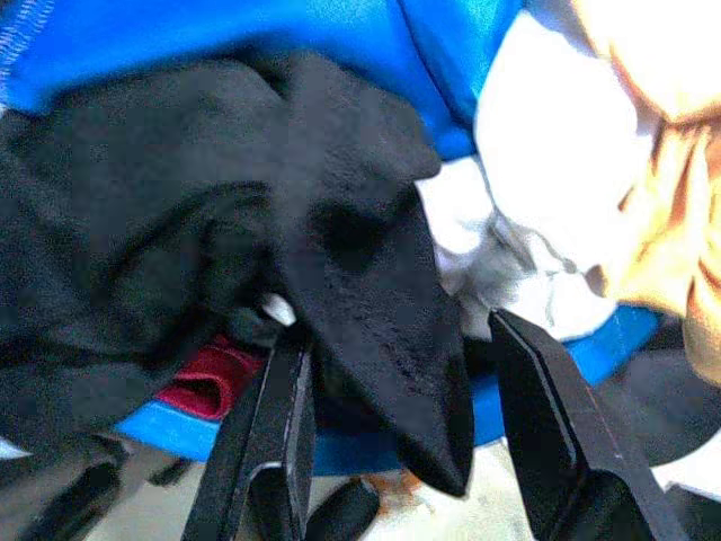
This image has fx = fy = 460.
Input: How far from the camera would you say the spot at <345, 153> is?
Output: 8.5 centimetres.
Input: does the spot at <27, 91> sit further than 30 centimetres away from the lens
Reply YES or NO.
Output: NO.
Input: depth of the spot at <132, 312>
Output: 11.9 centimetres.
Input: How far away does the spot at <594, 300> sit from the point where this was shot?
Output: 14.4 centimetres.
